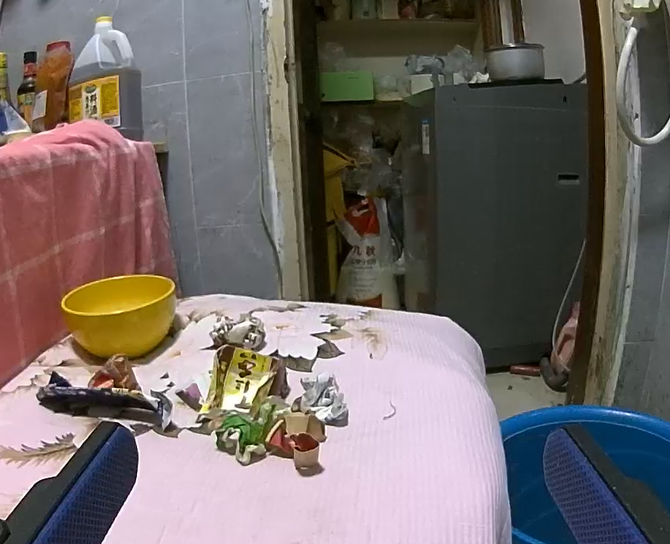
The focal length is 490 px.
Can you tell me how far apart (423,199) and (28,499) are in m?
1.41

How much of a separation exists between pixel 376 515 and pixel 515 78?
53.77 inches

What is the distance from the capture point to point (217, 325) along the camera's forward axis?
49.2cm

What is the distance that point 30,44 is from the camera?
2.768ft

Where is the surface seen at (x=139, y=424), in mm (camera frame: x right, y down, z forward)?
(-160, 123, 362)

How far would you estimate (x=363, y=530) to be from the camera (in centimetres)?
25.5

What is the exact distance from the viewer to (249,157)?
2.980ft

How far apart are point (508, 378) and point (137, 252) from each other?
112.2 centimetres

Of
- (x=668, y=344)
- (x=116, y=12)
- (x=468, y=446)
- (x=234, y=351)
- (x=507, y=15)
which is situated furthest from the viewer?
(x=507, y=15)

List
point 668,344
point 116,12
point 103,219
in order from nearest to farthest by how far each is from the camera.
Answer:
point 103,219 < point 116,12 < point 668,344

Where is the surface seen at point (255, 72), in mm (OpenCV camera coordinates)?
(-151, -381, 867)

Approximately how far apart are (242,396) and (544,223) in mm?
1135

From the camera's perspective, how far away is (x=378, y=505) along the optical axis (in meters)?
0.27

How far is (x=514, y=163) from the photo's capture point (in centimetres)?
124.3

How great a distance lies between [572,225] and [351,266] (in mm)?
864

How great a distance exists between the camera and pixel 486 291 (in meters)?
1.33

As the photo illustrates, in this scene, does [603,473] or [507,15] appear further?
[507,15]

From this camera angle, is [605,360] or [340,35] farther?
[340,35]

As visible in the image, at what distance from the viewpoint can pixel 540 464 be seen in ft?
1.65

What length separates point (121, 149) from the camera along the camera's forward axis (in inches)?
26.62

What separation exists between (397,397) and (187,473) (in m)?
0.18

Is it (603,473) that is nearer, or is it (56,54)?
(603,473)

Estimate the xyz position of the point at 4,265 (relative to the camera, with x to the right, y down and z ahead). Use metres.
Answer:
(-0.346, -0.009, 0.426)
